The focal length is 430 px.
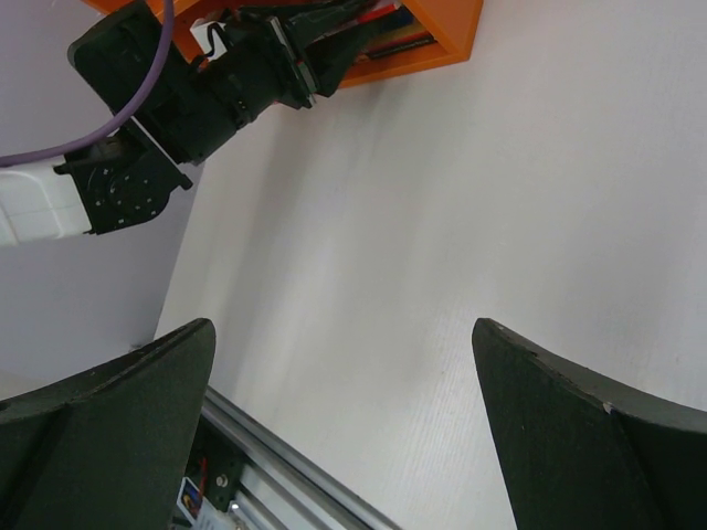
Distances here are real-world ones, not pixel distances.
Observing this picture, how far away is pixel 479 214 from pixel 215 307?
39.8 cm

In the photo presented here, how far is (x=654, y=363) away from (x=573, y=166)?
0.14 metres

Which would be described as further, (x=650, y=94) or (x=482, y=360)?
(x=650, y=94)

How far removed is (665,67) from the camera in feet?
0.93

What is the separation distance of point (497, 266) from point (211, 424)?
1.319ft

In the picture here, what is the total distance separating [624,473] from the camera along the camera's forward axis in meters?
0.07

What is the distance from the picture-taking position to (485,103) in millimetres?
374

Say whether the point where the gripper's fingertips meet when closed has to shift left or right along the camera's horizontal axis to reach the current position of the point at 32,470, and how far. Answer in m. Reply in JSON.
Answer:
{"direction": "left", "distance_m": 0.044}

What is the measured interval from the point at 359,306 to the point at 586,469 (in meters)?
0.34

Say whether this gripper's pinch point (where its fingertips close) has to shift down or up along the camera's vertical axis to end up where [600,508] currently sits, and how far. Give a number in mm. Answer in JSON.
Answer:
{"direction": "down", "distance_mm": 22}

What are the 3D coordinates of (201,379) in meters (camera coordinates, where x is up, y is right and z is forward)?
(-0.035, -0.048, 0.135)

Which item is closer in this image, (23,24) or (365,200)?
(365,200)

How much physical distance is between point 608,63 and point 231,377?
49.7 cm

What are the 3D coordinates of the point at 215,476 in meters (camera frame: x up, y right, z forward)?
(-0.238, -0.158, 0.492)

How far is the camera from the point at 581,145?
0.31 meters

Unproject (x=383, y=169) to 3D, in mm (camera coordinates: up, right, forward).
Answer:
(101, 31, 442)

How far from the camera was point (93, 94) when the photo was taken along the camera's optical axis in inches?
26.35

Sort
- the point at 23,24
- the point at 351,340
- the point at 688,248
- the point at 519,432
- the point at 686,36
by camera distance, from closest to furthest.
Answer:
1. the point at 519,432
2. the point at 688,248
3. the point at 686,36
4. the point at 351,340
5. the point at 23,24

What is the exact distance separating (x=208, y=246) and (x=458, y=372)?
17.97 inches

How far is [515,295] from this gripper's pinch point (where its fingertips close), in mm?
209

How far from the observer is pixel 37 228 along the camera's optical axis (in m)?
0.32

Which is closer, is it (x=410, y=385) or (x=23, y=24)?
(x=410, y=385)

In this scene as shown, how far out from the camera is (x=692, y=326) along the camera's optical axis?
24.4 centimetres

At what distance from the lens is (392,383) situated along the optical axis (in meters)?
0.37

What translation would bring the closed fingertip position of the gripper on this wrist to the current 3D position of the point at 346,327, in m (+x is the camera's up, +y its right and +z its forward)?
(-0.038, -0.003, 0.278)

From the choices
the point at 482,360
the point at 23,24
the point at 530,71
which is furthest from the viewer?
the point at 23,24

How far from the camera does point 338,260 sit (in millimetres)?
456
